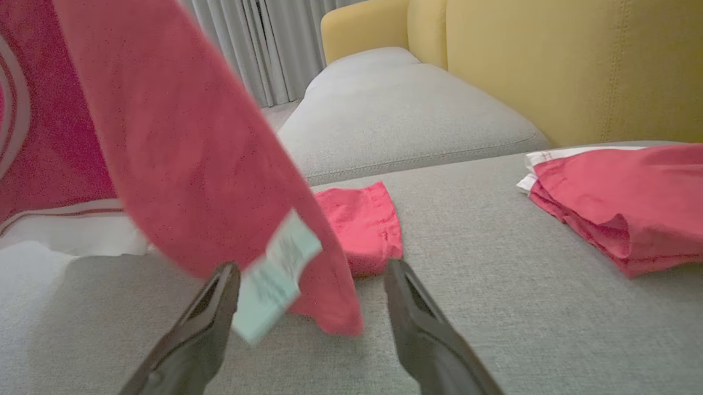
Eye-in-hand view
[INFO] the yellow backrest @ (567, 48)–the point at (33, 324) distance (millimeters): 786
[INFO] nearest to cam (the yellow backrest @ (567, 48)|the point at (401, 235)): point at (401, 235)
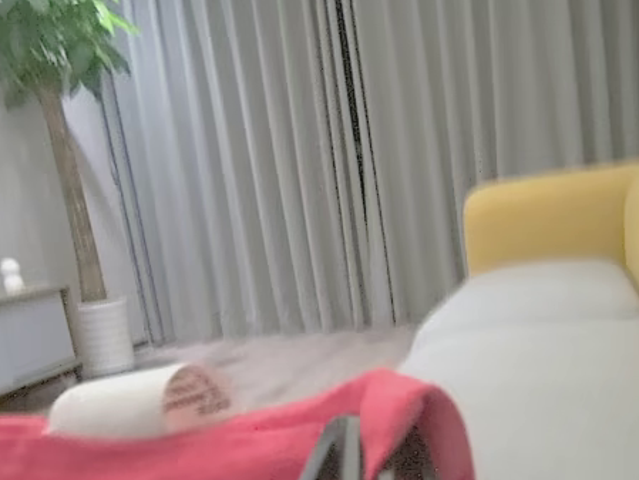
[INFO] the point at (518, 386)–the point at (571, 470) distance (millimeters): 317
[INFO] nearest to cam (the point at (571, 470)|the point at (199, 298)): point at (571, 470)
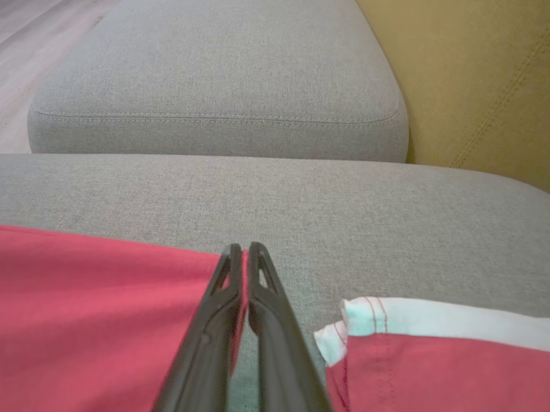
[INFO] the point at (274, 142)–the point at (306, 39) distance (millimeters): 196
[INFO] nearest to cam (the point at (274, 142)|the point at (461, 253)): point at (461, 253)
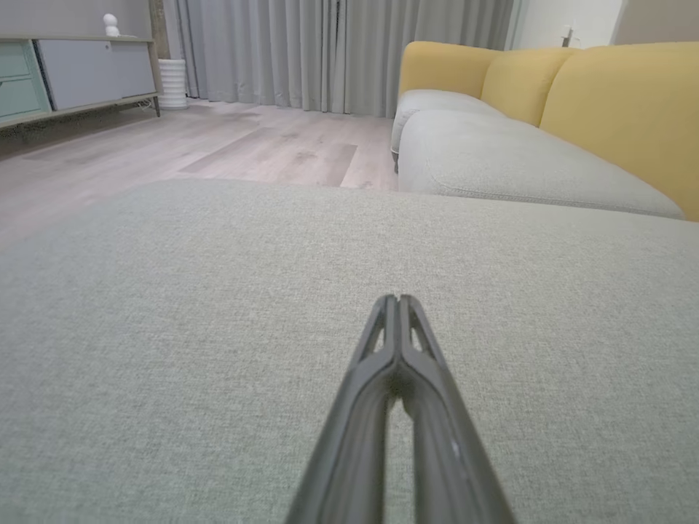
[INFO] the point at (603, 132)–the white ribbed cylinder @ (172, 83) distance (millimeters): 3075
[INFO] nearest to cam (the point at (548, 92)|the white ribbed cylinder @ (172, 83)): point at (548, 92)
